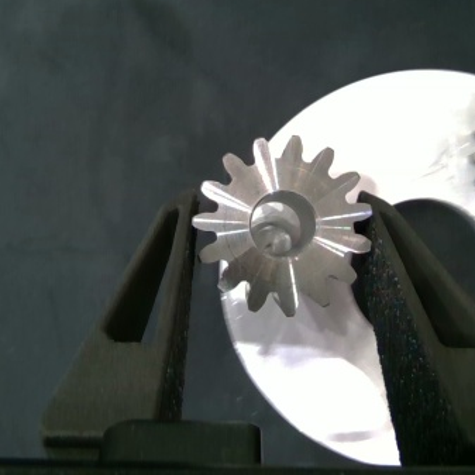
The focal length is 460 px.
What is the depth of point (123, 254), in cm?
16.7
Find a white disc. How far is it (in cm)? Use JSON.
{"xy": [398, 121], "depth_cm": 15.6}
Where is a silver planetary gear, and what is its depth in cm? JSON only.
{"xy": [285, 216], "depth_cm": 11.1}
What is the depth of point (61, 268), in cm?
16.8
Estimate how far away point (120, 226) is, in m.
0.17
